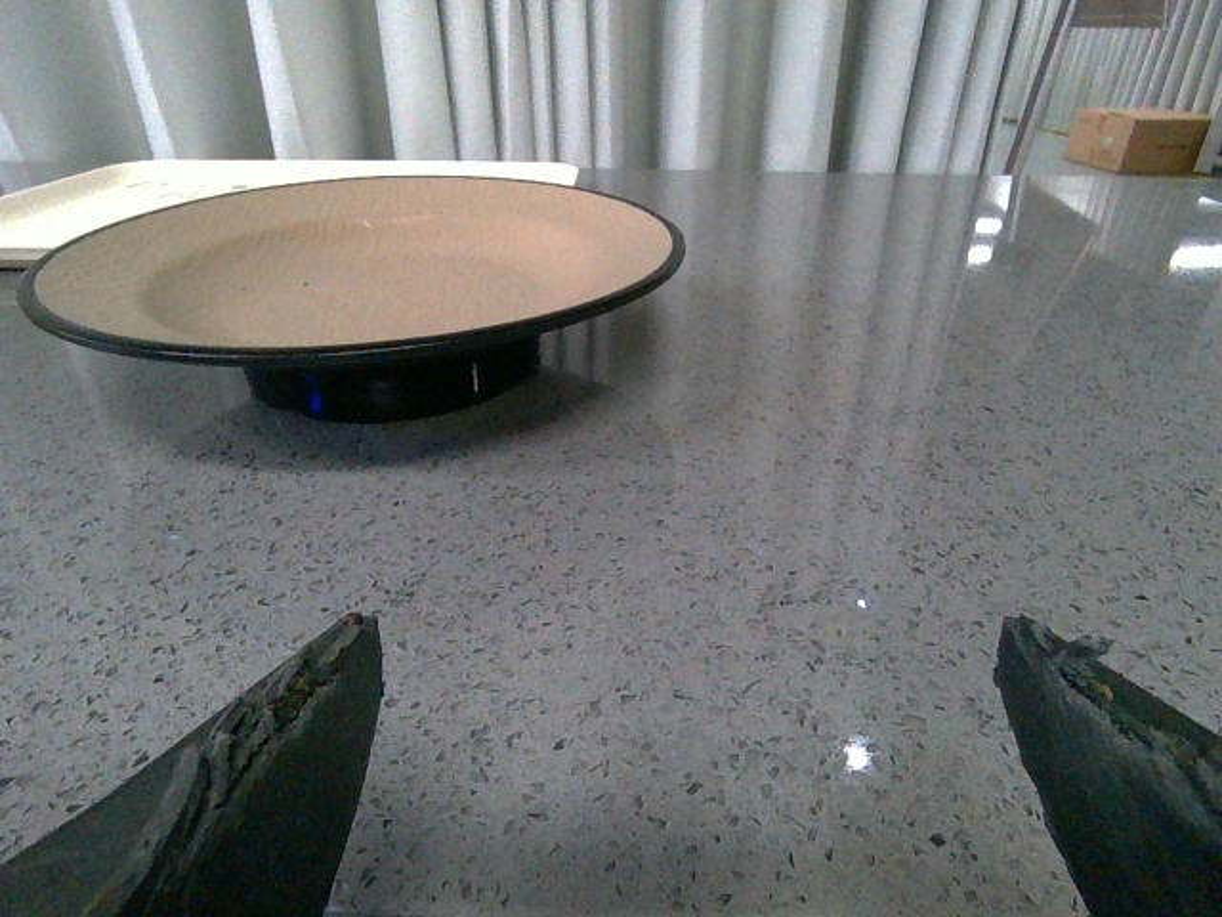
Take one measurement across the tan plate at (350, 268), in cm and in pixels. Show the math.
True span ≈ 20.8 cm
Opposite edges: (19, 299), (679, 240)
Span in pixels = √((679 - 19)² + (299 - 240)²) = 663 px
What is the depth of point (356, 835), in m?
0.125
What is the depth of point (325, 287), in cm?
31.2
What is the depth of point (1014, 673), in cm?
9.7
